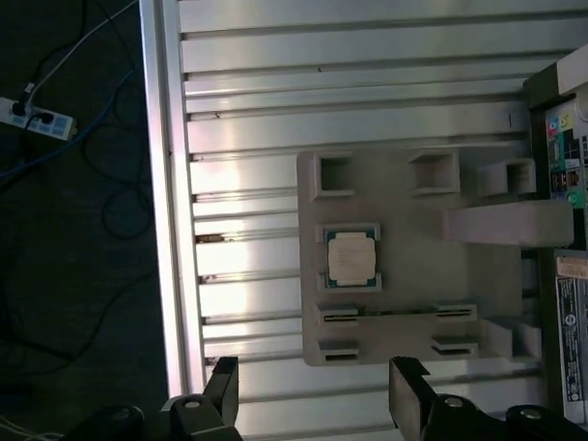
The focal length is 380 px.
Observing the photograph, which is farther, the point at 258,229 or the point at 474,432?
the point at 258,229

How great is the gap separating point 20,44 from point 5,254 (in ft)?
2.128

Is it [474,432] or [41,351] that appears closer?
[474,432]

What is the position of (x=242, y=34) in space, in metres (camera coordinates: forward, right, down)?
(0.374, -0.050, -0.183)

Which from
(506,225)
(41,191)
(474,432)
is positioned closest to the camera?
(474,432)

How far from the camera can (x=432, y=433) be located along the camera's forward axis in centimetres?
9.8

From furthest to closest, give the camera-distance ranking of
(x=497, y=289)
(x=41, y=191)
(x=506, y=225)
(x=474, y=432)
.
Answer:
(x=41, y=191), (x=497, y=289), (x=506, y=225), (x=474, y=432)

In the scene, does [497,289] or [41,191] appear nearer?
[497,289]

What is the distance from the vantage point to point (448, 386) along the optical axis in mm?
378

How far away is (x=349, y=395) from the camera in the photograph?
37.3cm

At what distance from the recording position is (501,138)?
380 millimetres

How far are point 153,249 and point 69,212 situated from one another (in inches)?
11.02

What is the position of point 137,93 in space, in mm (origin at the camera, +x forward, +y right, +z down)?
(1174, -483, -394)

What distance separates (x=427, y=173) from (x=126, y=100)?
3.547 ft

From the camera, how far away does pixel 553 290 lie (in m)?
0.363

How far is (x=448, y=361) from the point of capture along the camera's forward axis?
37.6 centimetres

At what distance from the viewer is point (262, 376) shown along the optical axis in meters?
0.371

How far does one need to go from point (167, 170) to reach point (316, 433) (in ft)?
0.972

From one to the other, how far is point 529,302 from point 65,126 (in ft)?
4.158

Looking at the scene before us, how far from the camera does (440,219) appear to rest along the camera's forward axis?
370 mm

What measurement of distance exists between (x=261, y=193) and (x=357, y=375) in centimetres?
20.2

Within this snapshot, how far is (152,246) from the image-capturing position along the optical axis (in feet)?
3.848

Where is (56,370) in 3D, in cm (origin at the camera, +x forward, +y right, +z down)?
(116.3, -73.5, 46.4)
